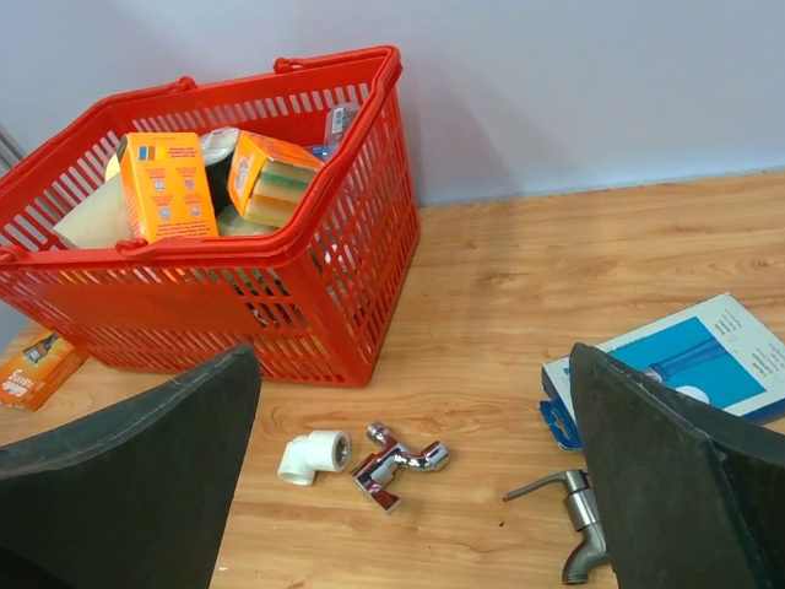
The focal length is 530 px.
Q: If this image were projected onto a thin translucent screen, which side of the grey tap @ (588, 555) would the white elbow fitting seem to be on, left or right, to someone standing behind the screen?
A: right
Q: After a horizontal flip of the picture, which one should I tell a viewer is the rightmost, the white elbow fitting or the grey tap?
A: the white elbow fitting
